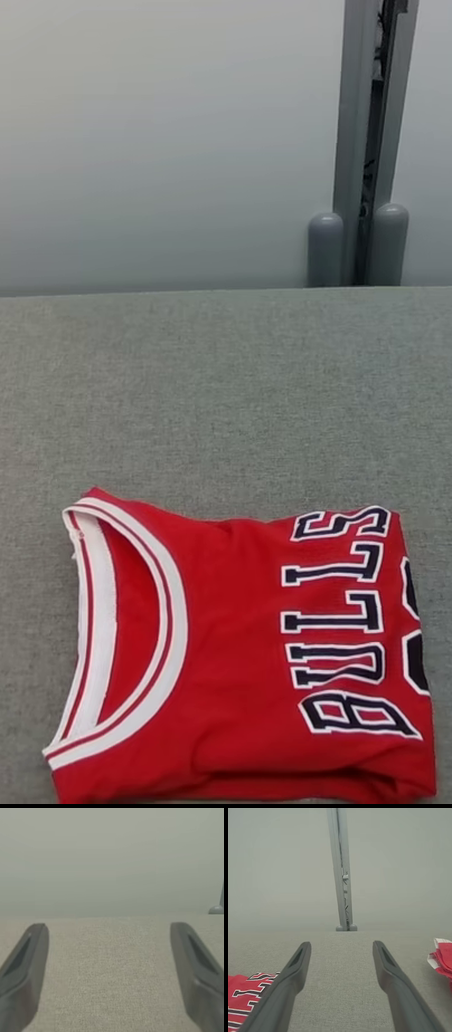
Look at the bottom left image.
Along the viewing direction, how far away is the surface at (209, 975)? Approximately 0.084m.
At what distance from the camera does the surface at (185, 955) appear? About 0.092m.
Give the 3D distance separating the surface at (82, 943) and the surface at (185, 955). Straight line: 0.341m.
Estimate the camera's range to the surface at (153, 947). Maybe 0.413m.
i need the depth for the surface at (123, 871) It's about 0.763m away.
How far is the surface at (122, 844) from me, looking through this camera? Depth: 0.733m.
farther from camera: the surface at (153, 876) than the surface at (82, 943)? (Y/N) Y
